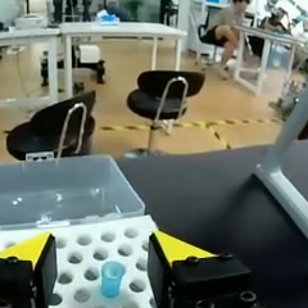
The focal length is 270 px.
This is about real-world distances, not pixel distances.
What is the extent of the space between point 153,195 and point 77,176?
7.8cm

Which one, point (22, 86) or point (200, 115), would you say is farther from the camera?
point (22, 86)

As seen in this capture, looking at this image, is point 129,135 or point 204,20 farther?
point 204,20

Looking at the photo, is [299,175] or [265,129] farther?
[265,129]

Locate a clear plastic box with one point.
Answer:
(39, 192)

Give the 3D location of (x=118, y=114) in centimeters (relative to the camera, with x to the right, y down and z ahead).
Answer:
(-28.7, -32.1, 221.3)

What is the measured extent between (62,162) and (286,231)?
233mm

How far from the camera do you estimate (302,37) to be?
258.3 cm

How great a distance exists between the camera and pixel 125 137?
1.909 m

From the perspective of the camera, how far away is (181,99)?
1253 mm

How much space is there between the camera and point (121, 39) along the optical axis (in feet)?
16.808

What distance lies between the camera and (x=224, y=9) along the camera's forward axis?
127.07 inches

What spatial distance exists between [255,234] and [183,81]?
3.196ft

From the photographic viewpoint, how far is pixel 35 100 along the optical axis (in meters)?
1.817

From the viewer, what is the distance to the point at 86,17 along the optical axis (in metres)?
2.655

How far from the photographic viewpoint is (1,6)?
4.214 m

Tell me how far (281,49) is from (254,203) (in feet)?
16.132

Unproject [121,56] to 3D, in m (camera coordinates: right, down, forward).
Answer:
(-0.465, -1.485, 3.929)
